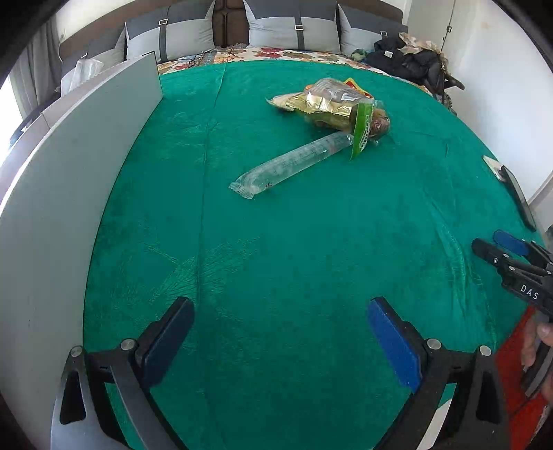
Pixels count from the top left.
which one closer to camera, the surface at (128, 269) or the surface at (406, 217)? -> surface at (128, 269)
Of the surface at (437, 210) and the surface at (114, 222), which has the smaller depth? -> surface at (114, 222)
Let me know the depth of the surface at (251, 177). (in inches) Roughly is fine. -> 6
How far does the camera sit from the surface at (141, 207)? (in inches) Roughly is fine. -> 6
what is distance of the surface at (194, 189) to the camera
(in inches) Roughly is fine. -> 7
